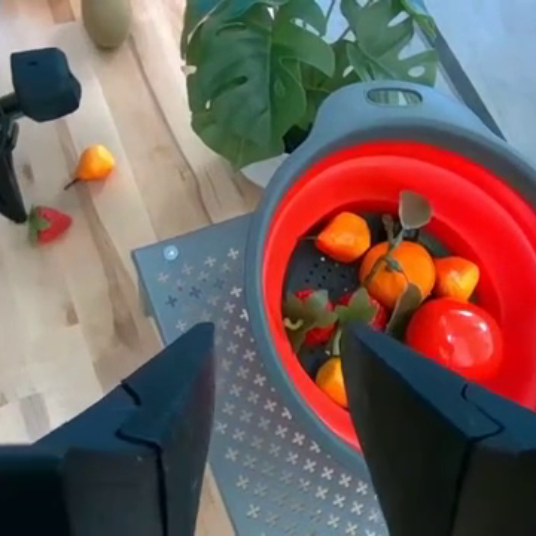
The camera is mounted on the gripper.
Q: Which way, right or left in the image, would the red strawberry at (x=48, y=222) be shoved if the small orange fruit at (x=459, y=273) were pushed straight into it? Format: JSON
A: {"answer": "left"}
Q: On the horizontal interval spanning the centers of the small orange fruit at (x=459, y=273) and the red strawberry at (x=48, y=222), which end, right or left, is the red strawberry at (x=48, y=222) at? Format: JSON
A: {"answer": "left"}
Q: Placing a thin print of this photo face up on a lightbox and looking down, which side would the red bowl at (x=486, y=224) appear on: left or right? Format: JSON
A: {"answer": "right"}
